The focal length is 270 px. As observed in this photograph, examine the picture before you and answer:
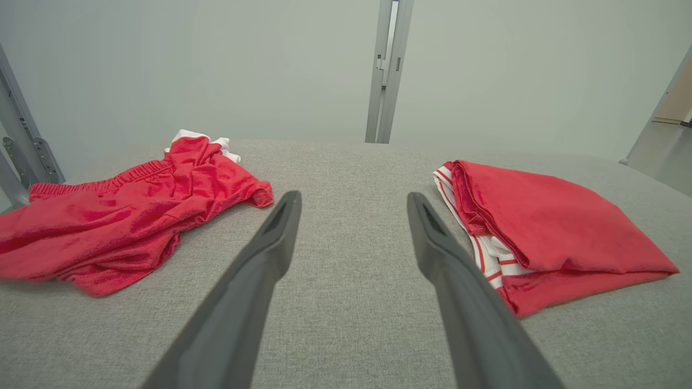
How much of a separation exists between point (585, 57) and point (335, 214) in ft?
3.156

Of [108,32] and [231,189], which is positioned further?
[108,32]

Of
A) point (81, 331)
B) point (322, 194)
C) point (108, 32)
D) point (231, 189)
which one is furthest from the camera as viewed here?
point (108, 32)

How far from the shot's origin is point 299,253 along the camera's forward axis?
254 millimetres

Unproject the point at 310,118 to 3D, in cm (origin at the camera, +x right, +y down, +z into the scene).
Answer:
(-10.8, -20.6, 80.0)

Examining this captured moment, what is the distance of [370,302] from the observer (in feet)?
0.722

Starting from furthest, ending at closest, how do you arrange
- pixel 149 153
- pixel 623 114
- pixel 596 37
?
pixel 623 114 > pixel 596 37 > pixel 149 153

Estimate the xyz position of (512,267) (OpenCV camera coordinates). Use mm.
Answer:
(148, 72, 231)

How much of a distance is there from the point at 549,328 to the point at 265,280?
25.5cm

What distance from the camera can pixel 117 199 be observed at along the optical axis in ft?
0.840

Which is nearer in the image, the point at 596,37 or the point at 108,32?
the point at 108,32

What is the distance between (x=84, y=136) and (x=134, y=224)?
85.3 cm

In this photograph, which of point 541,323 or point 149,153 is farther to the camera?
point 149,153

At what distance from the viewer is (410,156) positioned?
463 mm

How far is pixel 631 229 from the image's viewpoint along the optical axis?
0.913ft

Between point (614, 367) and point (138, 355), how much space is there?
0.358 meters

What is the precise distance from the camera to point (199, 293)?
0.214 meters

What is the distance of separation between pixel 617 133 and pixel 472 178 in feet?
3.399

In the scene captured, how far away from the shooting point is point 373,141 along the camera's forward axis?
2.797ft

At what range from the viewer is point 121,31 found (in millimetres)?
646

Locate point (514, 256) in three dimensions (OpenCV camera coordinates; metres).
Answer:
(0.151, 0.063, 0.232)

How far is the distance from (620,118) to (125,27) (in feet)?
5.088

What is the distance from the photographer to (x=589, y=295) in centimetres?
24.0
